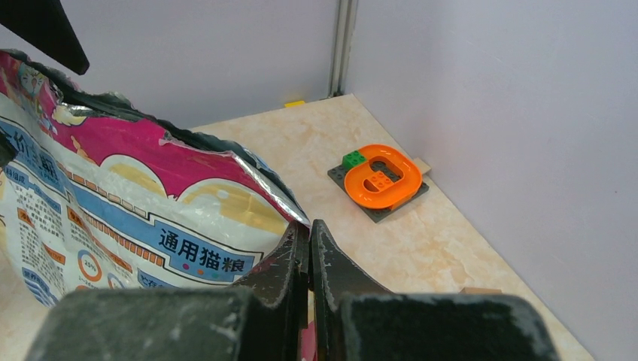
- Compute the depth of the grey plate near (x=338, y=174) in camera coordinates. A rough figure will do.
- Approx. 57 cm
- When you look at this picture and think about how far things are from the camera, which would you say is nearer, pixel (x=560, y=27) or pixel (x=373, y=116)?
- Pixel (x=560, y=27)
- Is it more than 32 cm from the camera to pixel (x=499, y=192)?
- Yes
